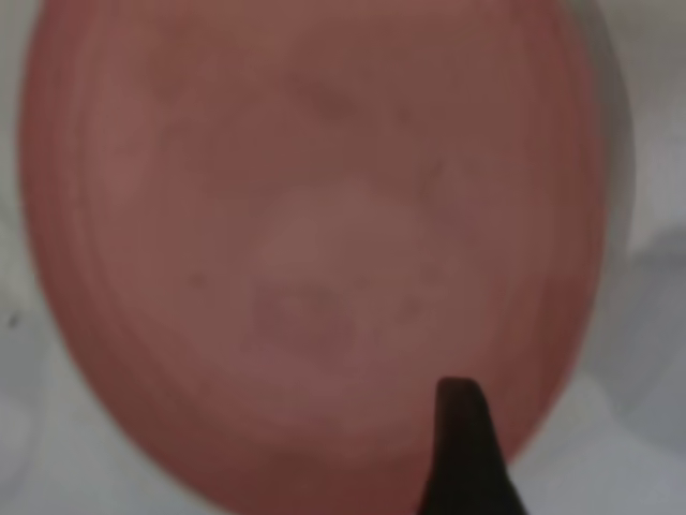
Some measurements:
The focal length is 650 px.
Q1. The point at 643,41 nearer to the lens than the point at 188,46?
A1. Yes

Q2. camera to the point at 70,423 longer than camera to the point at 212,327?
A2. Yes

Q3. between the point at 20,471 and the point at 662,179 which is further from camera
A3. My answer is the point at 20,471.

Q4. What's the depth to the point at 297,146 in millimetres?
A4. The depth is 205 millimetres.

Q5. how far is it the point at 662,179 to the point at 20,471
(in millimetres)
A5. Estimated: 314 millimetres.

